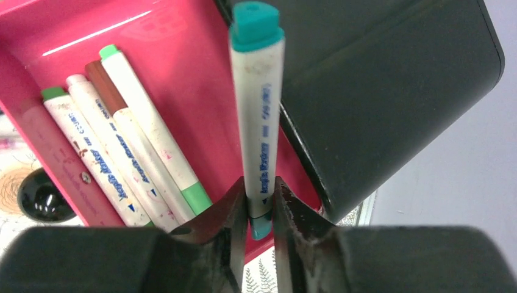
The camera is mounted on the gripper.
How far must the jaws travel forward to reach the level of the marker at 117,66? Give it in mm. The marker at 117,66: 50 millimeters.
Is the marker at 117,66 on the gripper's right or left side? Hmm, left.
